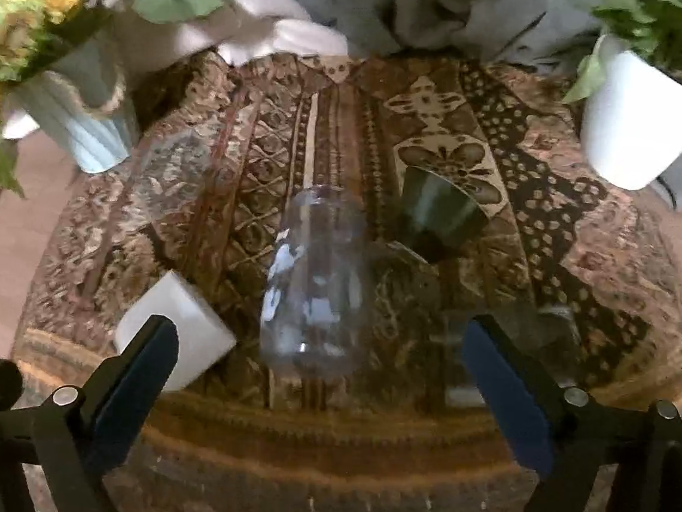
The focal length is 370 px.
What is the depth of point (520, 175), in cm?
32.4
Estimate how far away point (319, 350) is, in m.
0.195
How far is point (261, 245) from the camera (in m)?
0.309
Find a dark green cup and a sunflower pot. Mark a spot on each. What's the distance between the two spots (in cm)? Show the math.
Dark green cup: pixel (440, 215), depth ≈ 25.1 cm
Sunflower pot: pixel (78, 102), depth ≈ 30.3 cm
Difference in the image plane ≈ 34.6 cm
Depth difference = 30.3 - 25.1 = 5.2 cm
Straight-line distance = sqrt(difference in the image plane^2 + depth difference^2) = sqrt(34.6^2 + 5.2^2) = 35.0 cm
